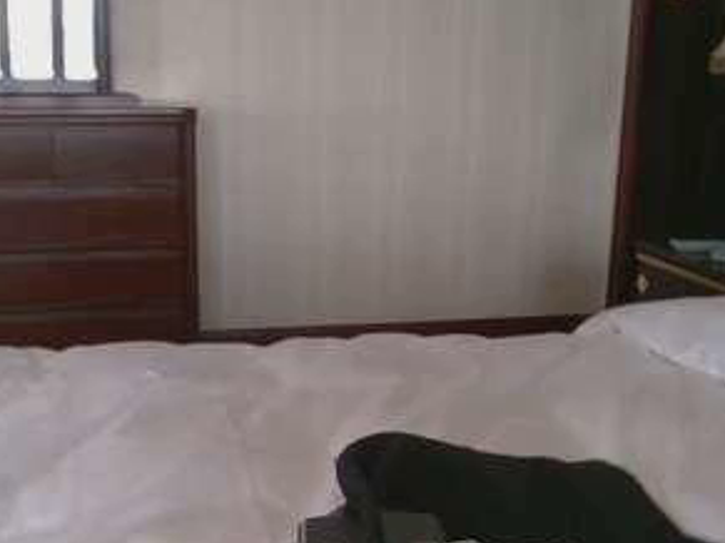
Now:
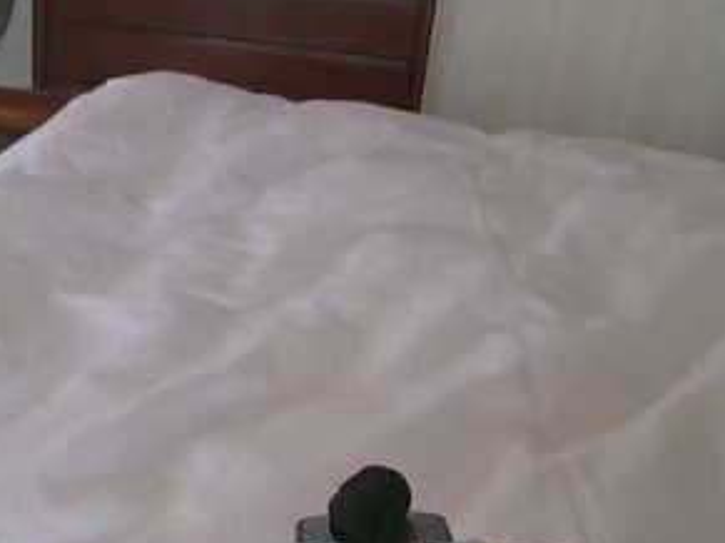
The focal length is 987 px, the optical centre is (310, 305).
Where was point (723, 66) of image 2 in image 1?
[476, 205]
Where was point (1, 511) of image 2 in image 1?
out of view
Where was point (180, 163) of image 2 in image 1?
out of view
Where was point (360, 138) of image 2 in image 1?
[120, 398]
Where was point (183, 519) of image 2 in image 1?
out of view
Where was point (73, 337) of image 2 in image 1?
out of view
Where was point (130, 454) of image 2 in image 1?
out of view
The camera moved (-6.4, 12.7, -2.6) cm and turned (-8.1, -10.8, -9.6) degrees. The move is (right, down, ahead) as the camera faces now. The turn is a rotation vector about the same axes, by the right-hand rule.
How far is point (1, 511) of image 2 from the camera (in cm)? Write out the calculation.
Match in image 1: out of view, so can't triangulate
Depth by eye ≈ 44.5 cm
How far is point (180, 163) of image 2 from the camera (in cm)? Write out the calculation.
Match in image 1: out of view, so can't triangulate
Depth by eye ≈ 104.0 cm
